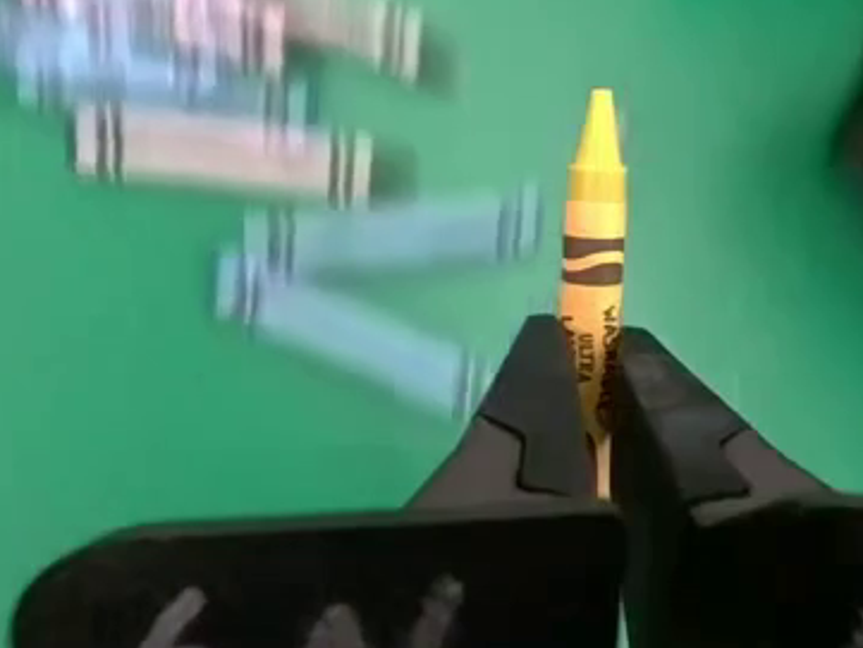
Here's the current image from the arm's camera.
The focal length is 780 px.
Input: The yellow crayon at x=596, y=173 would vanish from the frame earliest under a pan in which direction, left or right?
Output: left
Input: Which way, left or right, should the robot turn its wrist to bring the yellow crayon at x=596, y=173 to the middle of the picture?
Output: right
